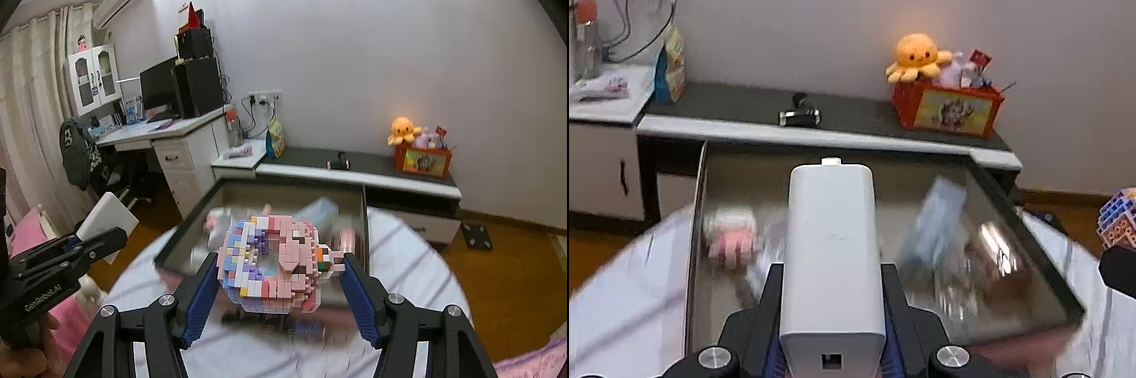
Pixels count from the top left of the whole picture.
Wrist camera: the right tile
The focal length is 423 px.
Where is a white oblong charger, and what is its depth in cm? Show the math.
Location: (831, 243)
Endpoints: (784, 272), (880, 272)
Span in pixels = 880 − 784 = 96 px
Physical span ≈ 2.2 cm
Depth = focal length × physical span / span in pixels = 423 × 2.2 / 96 = 9.7 cm
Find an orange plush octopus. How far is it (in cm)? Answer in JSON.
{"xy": [915, 55], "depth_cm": 126.0}
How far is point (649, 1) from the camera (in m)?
1.227
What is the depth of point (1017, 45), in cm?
142.8
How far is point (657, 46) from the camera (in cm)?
131.7
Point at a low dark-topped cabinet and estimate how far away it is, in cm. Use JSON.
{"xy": [838, 118], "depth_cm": 132.0}
